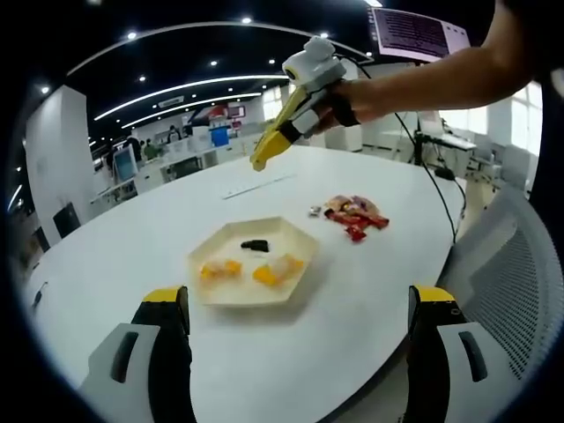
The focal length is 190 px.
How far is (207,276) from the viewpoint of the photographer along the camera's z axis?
0.847ft

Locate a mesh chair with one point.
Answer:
(515,264)

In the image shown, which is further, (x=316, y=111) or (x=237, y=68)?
(x=237, y=68)

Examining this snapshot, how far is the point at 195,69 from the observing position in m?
3.208

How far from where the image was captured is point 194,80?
3.798 m

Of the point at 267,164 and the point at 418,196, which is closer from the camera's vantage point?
the point at 418,196

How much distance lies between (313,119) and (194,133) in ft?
8.312

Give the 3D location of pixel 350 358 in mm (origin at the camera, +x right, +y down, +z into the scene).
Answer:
(60, 160, 148)

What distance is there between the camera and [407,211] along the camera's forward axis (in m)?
0.394

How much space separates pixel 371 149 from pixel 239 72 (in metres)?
4.468

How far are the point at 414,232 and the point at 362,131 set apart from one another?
5388mm

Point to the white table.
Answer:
(132, 238)

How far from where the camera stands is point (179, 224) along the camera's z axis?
455 millimetres

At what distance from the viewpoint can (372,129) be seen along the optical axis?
181.44 inches

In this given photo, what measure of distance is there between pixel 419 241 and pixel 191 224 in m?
0.539

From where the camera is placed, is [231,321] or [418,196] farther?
[418,196]

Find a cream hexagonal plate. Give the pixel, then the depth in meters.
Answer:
(298,238), 0.327 meters

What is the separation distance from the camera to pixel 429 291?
0.270ft

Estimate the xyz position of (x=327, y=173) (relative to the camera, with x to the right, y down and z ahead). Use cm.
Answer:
(12.6, -14.3, 69.9)

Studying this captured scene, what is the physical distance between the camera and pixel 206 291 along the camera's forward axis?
235mm

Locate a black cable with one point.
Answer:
(433, 180)
